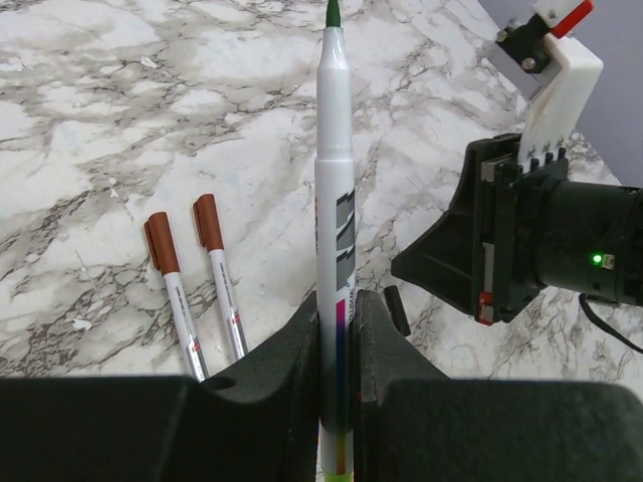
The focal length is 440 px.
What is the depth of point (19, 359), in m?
0.221
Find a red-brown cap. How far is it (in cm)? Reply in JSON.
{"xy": [157, 226], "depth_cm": 27.2}
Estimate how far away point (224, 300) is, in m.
0.275
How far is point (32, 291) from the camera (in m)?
0.236
